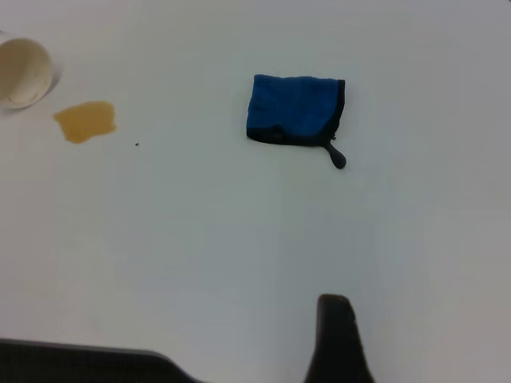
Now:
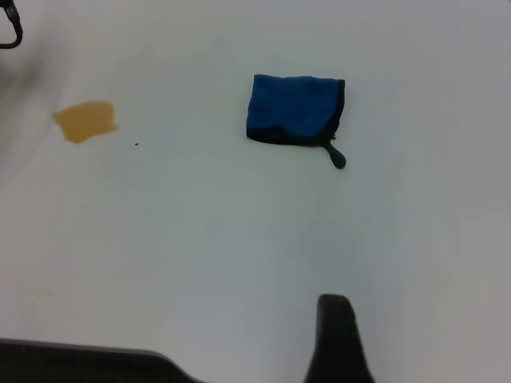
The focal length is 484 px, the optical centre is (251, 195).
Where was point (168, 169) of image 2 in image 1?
[168, 169]
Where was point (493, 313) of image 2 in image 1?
[494, 313]
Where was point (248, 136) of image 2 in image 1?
[248, 137]
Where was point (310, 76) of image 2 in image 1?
[310, 77]
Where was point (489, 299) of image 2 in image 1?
[489, 299]
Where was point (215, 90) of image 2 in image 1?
[215, 90]
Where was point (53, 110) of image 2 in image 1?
[54, 110]
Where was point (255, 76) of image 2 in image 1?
[256, 76]
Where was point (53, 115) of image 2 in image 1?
[54, 115]
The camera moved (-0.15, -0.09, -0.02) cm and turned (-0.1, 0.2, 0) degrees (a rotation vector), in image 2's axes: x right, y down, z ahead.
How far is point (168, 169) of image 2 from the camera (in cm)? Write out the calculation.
In image 1: (168, 169)
Lens distortion: small
With the camera's turn undone = (168, 169) rotated by (0.1, -0.2, 0) degrees = (166, 168)
Disparity in x = 166 - 168 = -2 px, too small to triangulate
Depth by eye ≈ 57.5 cm
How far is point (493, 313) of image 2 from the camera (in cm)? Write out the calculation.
In image 1: (494, 313)
Lens distortion: small
With the camera's turn undone = (494, 313) rotated by (0.1, -0.2, 0) degrees = (492, 312)
Disparity in x = 492 - 493 = -1 px, too small to triangulate
Depth by eye ≈ 48.1 cm
